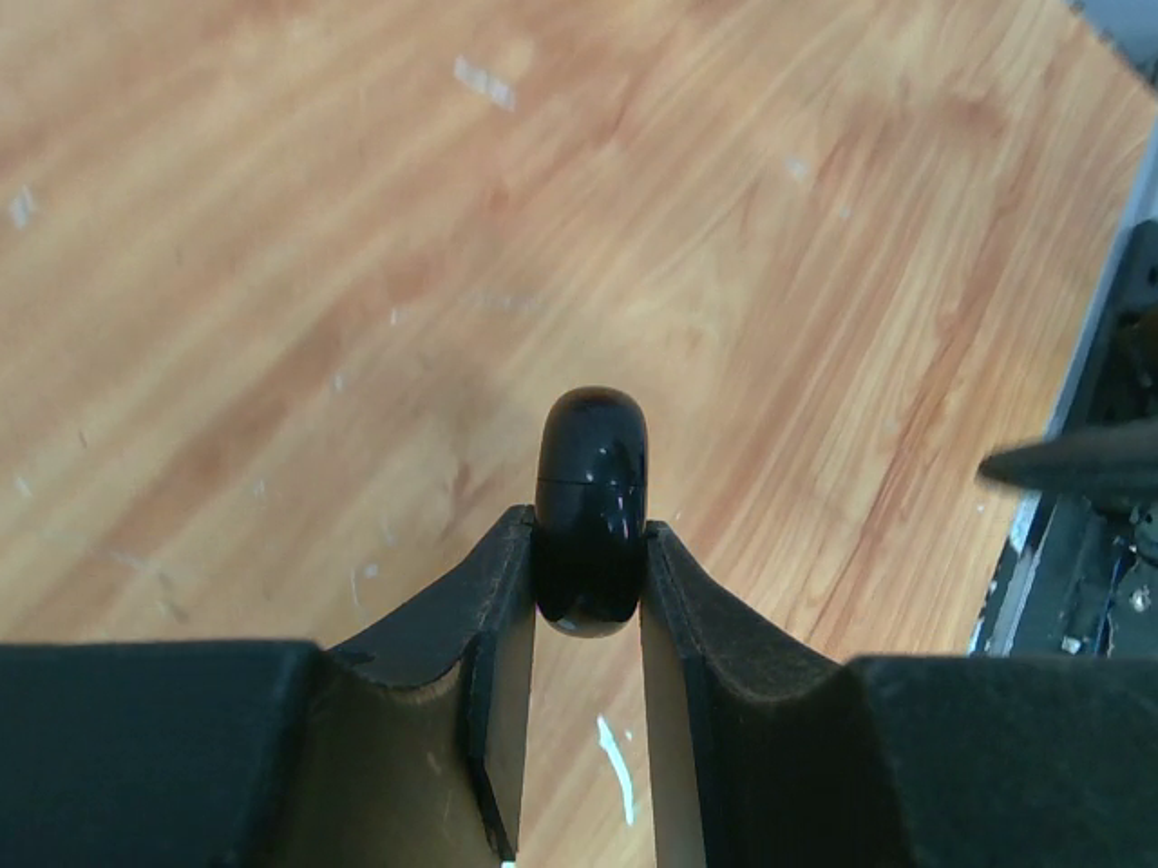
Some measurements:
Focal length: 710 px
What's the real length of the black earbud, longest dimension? Roughly 4.5 cm.
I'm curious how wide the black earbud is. 1.9 cm wide.
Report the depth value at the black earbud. Its depth is about 12.1 cm.
